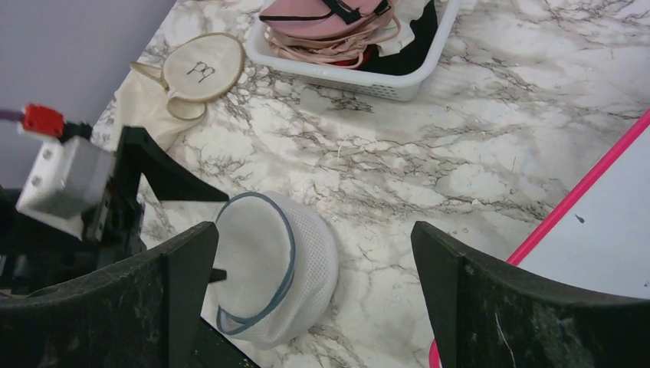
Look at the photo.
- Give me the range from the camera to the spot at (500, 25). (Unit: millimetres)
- 458 millimetres from the camera.
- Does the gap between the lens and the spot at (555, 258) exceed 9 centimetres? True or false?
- True
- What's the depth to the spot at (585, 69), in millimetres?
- It's roughly 404 millimetres from the lens.
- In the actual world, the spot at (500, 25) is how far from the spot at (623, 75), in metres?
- ~0.159 metres
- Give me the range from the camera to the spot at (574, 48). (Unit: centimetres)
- Looks like 41.5 centimetres.
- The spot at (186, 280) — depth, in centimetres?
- The depth is 11.6 centimetres.
